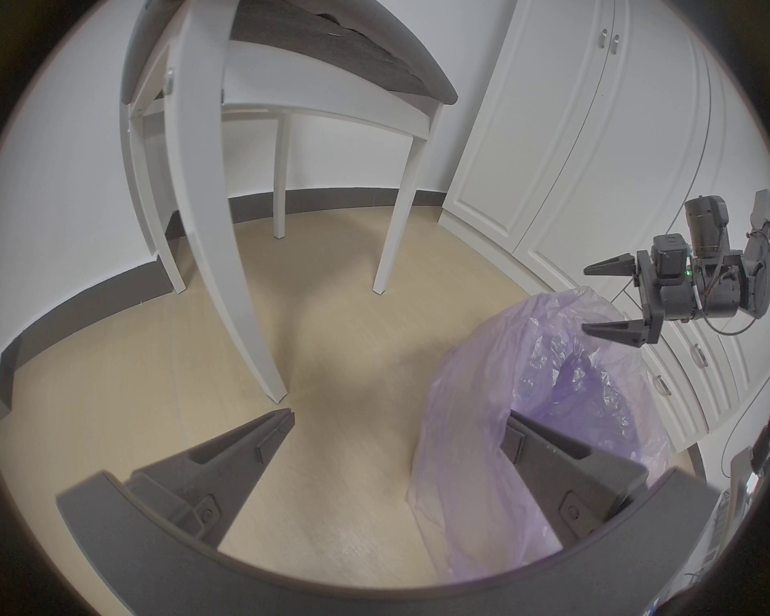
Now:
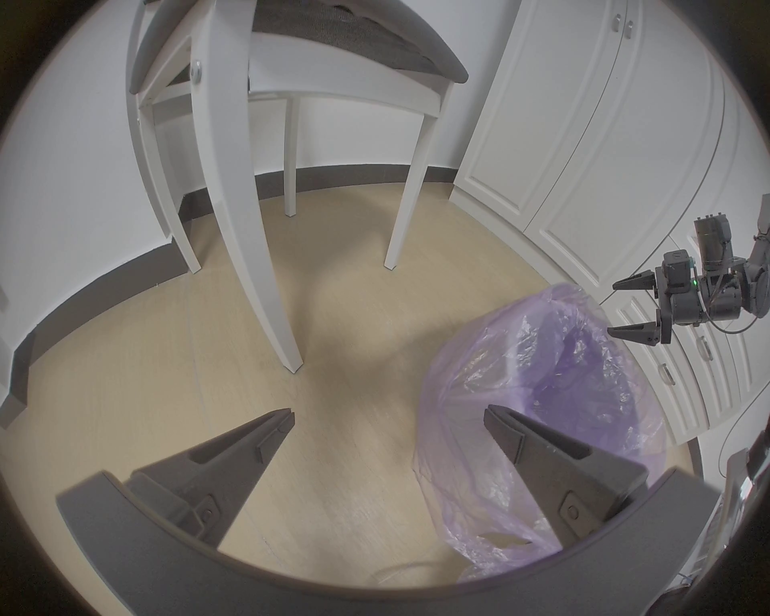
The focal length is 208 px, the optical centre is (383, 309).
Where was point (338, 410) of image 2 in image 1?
[324, 443]
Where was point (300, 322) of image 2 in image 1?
[285, 348]
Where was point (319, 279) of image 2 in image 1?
[305, 304]
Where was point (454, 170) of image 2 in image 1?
[443, 193]
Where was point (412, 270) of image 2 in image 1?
[401, 294]
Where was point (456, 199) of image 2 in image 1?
[445, 222]
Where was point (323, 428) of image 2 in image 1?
[309, 461]
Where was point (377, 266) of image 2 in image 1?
[365, 291]
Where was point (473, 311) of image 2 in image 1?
[464, 335]
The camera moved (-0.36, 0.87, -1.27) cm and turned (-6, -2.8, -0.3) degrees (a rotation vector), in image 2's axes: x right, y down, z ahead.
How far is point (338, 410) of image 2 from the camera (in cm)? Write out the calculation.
Match in image 1: (324, 443)
Lens distortion: too large to triangulate
Estimated depth ≈ 30.4 cm
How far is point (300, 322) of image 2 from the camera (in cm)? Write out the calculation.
Match in image 1: (285, 348)
Lens distortion: small
Corrected for the turn = (285, 348) rotated by (6, 2.8, 0.3) degrees = (298, 325)
Disparity in y = 325 - 322 = 3 px, too small to triangulate
Estimated depth ≈ 38.3 cm
